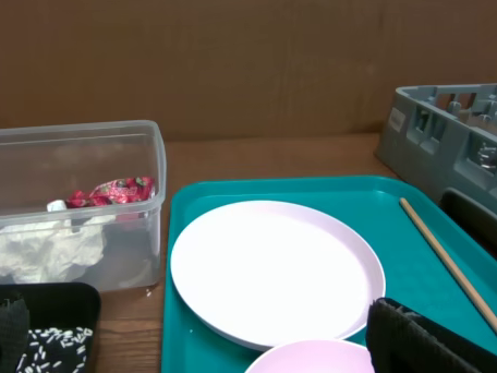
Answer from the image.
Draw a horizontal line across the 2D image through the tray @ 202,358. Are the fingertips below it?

No

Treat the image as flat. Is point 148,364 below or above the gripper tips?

Below

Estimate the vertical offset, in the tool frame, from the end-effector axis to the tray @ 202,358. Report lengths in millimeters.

Down: 159mm

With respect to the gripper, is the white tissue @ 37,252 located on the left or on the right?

Left

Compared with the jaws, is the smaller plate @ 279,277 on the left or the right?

Right

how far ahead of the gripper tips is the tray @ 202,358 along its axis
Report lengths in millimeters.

110mm

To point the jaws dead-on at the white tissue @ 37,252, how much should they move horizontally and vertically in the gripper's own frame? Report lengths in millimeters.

Left: 127mm / down: 97mm

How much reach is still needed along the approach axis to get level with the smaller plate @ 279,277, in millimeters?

185mm

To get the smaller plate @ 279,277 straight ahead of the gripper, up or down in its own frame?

Down

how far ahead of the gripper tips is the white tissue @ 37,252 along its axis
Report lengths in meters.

0.156m

